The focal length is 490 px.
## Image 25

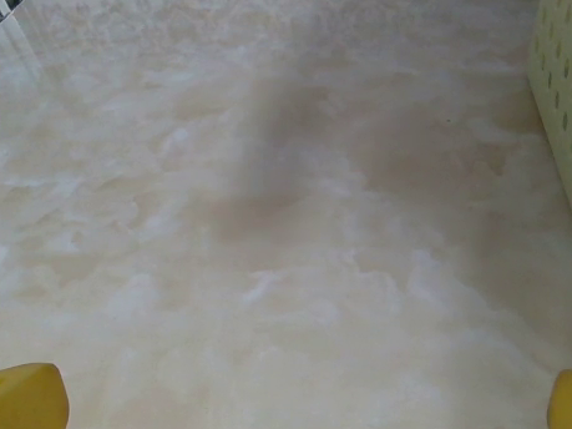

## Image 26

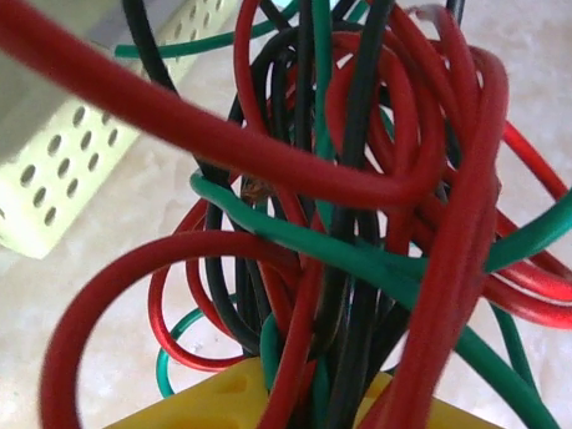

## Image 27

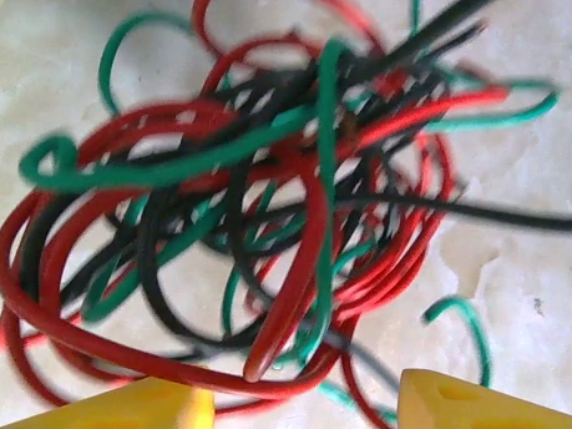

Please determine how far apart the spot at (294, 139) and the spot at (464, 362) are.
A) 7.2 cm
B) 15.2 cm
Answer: B) 15.2 cm
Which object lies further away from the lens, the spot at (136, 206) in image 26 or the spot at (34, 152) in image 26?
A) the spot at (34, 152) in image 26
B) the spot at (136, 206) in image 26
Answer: B) the spot at (136, 206) in image 26
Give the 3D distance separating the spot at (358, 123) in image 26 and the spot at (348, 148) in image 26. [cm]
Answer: 0.4 cm
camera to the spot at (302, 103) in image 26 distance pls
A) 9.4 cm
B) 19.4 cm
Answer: A) 9.4 cm
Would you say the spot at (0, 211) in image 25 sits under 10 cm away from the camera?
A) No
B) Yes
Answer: A) No
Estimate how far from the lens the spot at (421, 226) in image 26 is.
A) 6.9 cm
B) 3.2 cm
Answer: A) 6.9 cm
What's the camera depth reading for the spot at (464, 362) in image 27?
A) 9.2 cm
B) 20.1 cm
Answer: B) 20.1 cm
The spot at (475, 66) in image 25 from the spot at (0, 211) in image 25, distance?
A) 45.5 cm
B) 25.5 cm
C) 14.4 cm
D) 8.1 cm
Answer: B) 25.5 cm
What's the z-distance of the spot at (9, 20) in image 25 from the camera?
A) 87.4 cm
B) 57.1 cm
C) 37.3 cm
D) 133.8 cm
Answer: C) 37.3 cm
